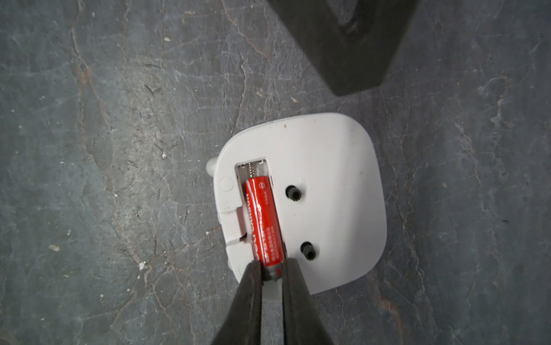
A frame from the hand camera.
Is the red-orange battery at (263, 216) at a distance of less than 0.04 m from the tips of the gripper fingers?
yep
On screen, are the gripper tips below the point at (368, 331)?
nope
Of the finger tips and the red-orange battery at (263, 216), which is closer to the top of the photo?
the red-orange battery at (263, 216)
